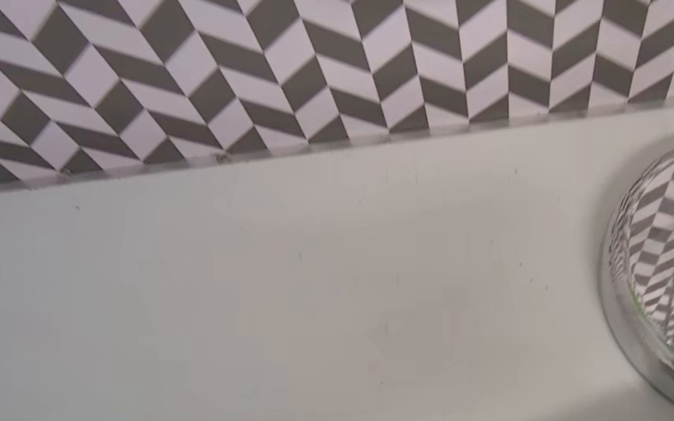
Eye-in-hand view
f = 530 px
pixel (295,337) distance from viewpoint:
280mm
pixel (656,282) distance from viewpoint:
224mm
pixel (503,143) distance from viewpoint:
315mm
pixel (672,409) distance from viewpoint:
213mm
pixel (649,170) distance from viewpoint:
262mm
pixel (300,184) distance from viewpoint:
330mm
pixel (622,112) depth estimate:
309mm
